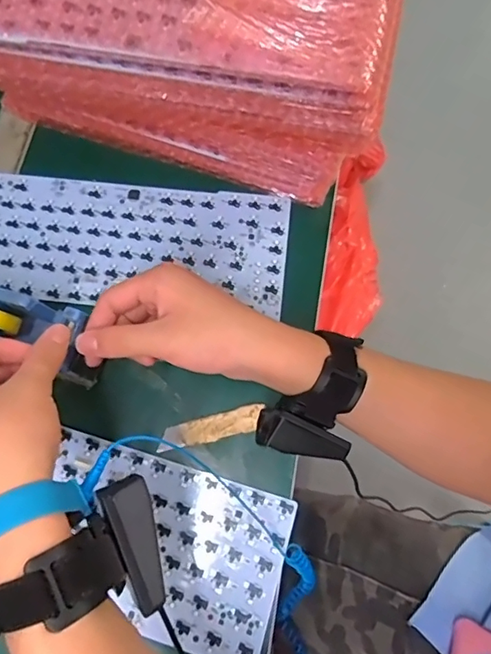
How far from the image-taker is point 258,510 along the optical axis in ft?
1.307

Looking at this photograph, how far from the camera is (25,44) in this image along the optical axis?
1.166 feet

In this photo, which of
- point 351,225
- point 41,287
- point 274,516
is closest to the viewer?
point 274,516

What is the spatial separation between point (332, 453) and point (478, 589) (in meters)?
0.234

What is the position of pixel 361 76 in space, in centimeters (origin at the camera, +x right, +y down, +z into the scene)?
(7.6, -16.4, 32.4)

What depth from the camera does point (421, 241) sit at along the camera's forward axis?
120.8 centimetres

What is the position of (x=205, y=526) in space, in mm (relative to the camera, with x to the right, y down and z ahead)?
(-31, 153, 398)

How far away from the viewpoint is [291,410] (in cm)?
37.5

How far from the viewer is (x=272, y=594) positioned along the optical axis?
0.385m

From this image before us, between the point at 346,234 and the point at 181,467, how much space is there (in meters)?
0.786

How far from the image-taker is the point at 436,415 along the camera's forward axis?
0.395 m

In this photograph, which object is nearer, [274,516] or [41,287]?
[274,516]

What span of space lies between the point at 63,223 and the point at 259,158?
189 mm

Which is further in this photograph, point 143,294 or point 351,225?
point 351,225

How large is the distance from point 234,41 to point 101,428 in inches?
12.14

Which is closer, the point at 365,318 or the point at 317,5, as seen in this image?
the point at 317,5

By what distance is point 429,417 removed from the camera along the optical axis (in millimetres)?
396

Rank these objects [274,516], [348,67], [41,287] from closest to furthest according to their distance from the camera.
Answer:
[348,67], [274,516], [41,287]

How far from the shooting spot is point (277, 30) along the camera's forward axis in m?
0.332

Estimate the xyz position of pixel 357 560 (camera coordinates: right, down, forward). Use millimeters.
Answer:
(110, 228, 506)

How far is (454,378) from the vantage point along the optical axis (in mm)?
402

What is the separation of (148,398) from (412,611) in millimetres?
318

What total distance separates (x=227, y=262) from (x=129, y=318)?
0.364ft
